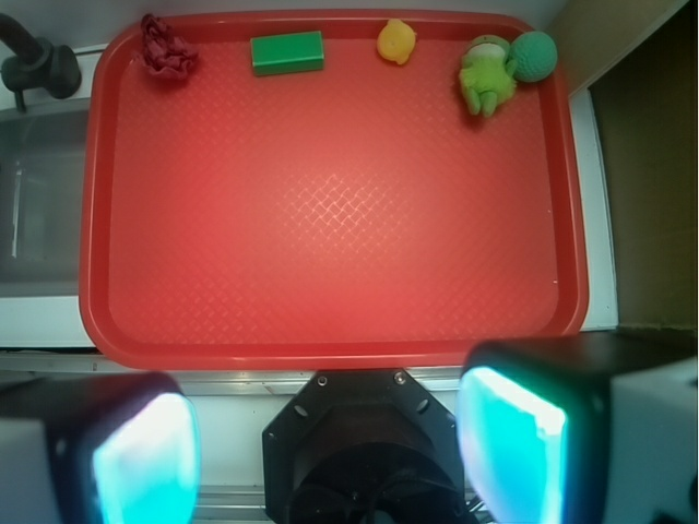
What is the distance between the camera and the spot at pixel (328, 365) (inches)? 11.0 inches.
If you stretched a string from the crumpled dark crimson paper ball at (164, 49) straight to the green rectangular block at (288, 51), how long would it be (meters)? 0.104 meters.
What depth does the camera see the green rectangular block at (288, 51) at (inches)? 11.8 inches.
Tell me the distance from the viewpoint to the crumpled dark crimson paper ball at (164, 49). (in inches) 11.3 inches.
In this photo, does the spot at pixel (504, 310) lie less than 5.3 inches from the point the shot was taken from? No.
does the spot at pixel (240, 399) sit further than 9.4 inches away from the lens Yes.
